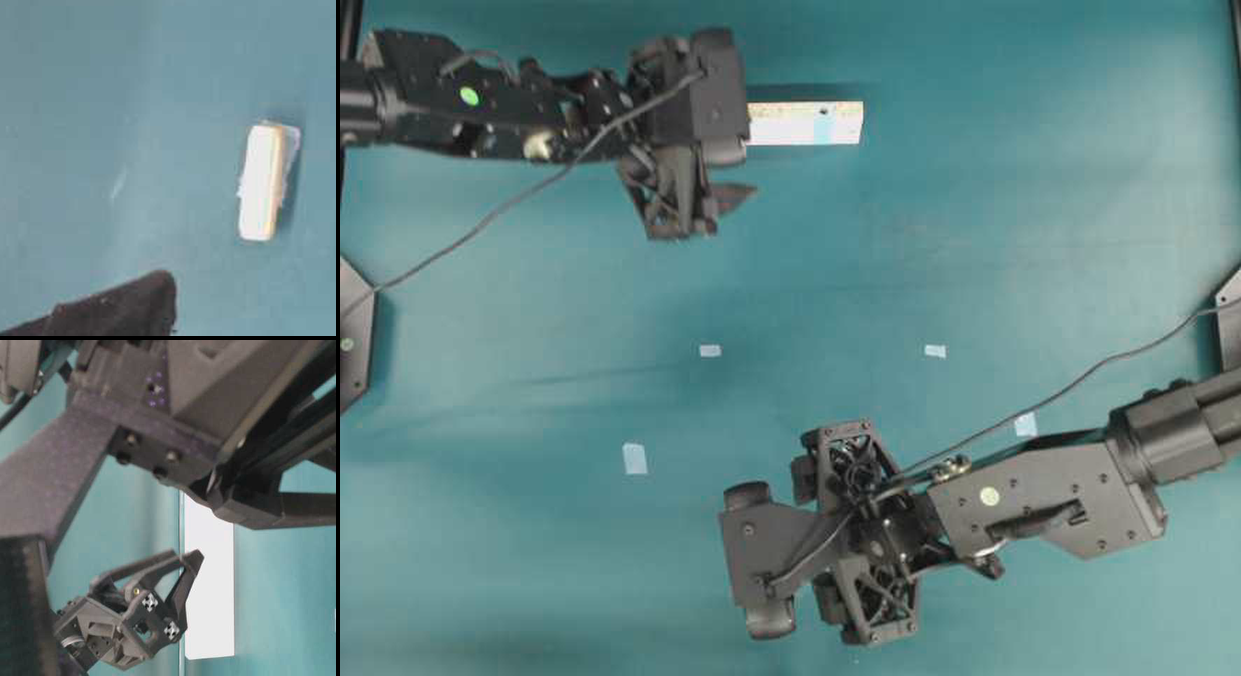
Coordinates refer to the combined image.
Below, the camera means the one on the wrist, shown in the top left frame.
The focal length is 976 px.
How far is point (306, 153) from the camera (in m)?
0.209
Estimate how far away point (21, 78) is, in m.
0.206
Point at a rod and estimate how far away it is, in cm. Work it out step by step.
Position in the image: (263, 180)
Endpoints: (251, 241), (278, 121)
Apparent size = √((278 − 251)² + (241 − 121)²) = 123 px
Actual size ≈ 2.6 cm
Depth = focal length × actual size / apparent size = 976 × 2.6 / 123 = 20.6 cm
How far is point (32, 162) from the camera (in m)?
0.209
